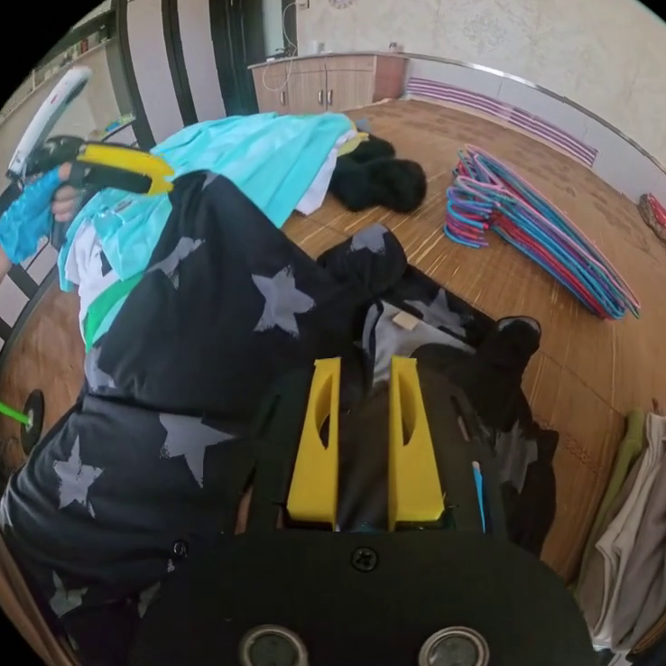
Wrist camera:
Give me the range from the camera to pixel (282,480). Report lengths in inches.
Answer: 2.4 inches
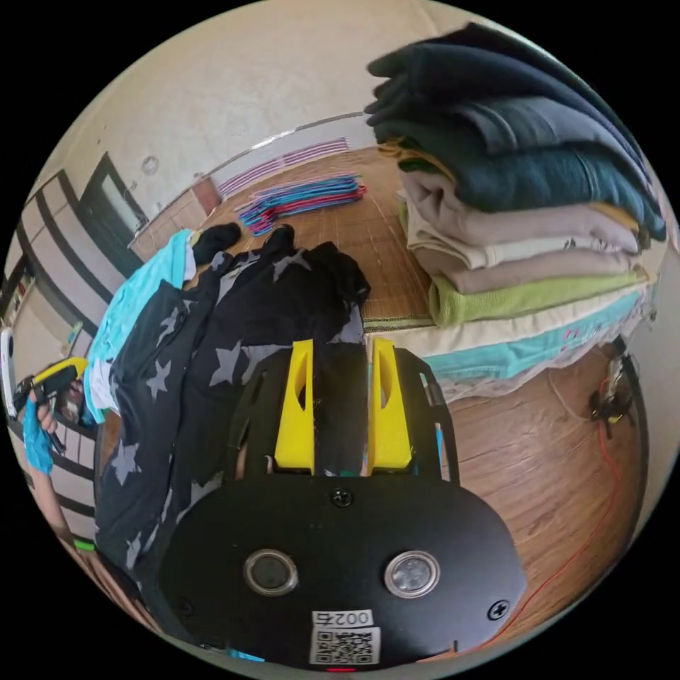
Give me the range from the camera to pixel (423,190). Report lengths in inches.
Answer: 8.3 inches
